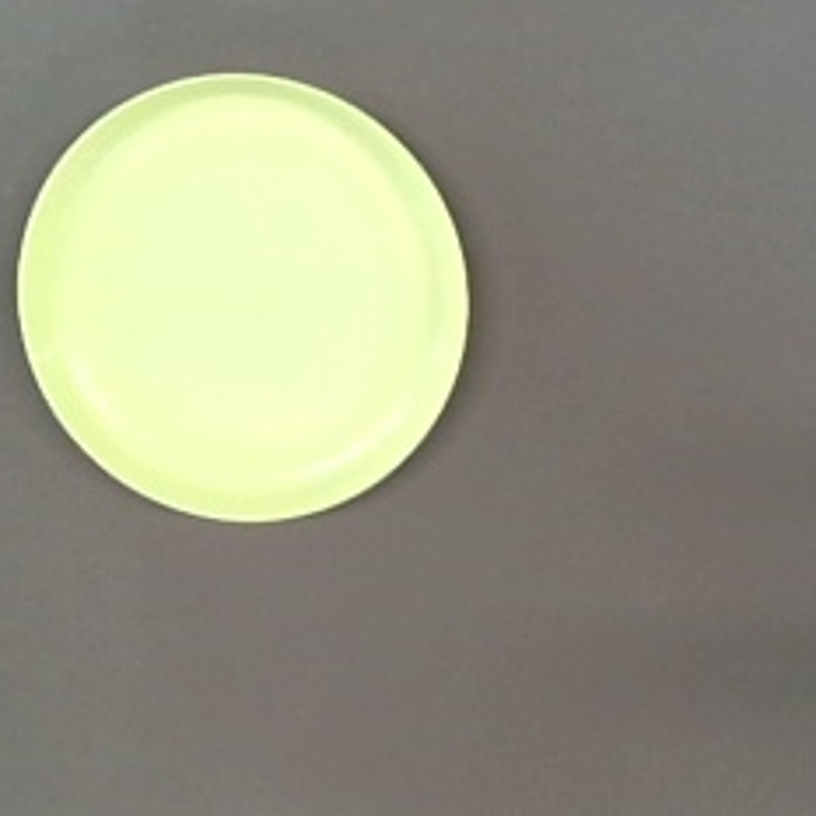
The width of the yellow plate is 18.5 cm.
